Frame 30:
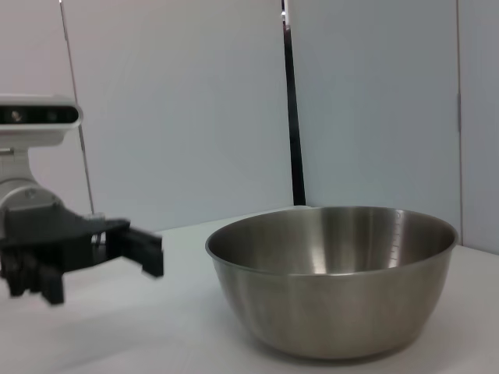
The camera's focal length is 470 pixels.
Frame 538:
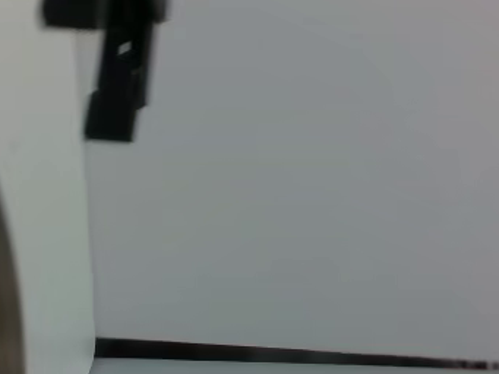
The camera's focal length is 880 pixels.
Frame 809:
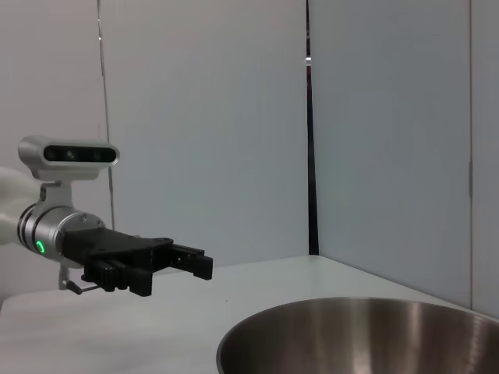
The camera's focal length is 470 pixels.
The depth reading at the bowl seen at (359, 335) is 15.8 inches.
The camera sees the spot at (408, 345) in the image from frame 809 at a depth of 15.3 inches.
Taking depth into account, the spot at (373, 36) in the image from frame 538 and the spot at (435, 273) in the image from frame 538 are 8.9 inches apart.
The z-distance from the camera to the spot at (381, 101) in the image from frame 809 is 31.3 inches.
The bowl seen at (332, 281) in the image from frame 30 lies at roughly 13.3 inches from the camera.
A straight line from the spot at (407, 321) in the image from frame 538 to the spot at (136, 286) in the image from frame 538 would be 10.3 inches long.
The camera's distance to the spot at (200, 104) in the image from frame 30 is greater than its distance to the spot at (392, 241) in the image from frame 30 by 16.1 inches.
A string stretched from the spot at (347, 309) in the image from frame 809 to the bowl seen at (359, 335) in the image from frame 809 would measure 0.9 inches.
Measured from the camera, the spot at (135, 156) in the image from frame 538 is 32.1 inches away.
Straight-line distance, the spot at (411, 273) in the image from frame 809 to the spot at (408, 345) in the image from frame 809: 15.9 inches.
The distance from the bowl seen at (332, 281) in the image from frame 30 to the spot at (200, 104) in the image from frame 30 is 24.2 inches.
